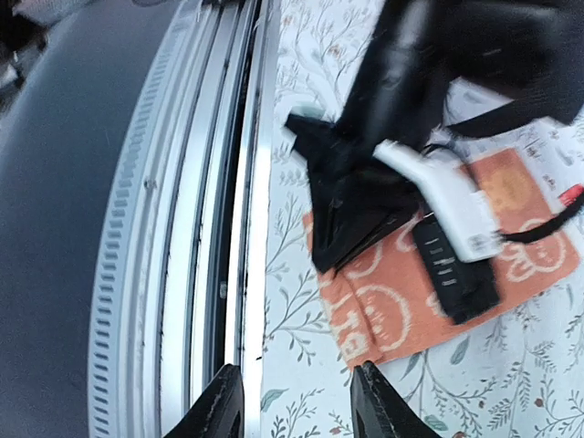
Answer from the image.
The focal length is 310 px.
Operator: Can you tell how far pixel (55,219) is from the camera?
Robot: 298 mm.
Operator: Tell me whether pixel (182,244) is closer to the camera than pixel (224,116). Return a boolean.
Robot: True
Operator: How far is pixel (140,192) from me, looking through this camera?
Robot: 286 mm.
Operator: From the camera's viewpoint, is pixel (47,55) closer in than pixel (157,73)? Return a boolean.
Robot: False
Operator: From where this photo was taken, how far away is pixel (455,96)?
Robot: 280 mm.
